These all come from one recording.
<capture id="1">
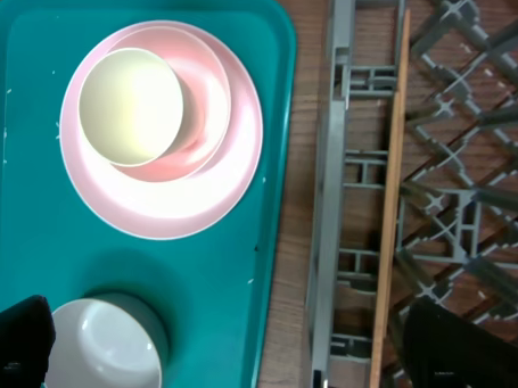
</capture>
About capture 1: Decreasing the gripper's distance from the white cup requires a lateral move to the left.
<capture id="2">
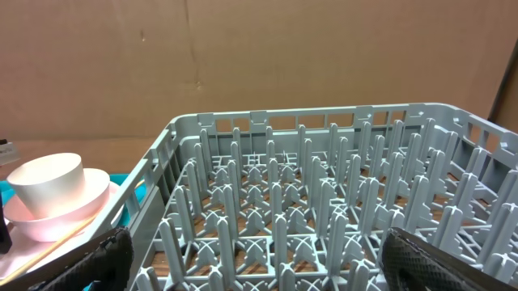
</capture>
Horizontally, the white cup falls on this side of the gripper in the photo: left
